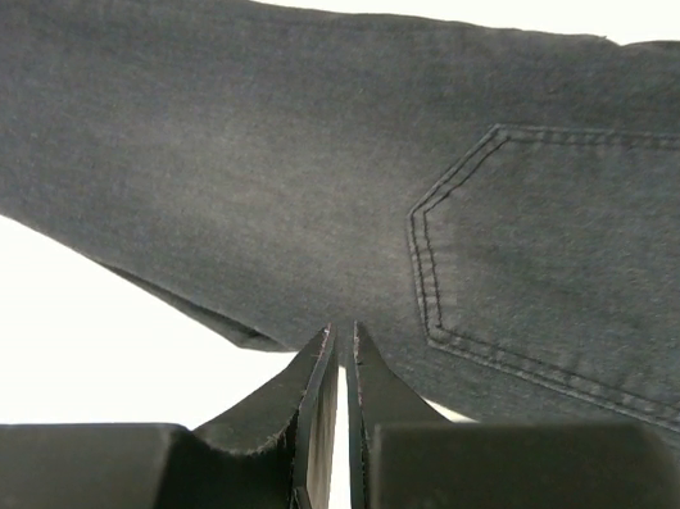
At what distance from the camera does the back pocket seen at (x=589, y=280) appear?

218 mm

Is the point at (x=131, y=21) further back in the scene than the point at (x=386, y=114)? Write 1 for yes and 0 for no.

1

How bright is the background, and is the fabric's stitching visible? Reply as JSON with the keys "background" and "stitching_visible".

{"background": "very bright", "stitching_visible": true}

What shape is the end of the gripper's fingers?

Tapered to narrow points

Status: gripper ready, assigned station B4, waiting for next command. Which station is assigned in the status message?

Station B4

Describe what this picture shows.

A dark grey denim garment with a stitched pocket lies on a white surface, with a dark two-fingered gripper at the bottom of the view.

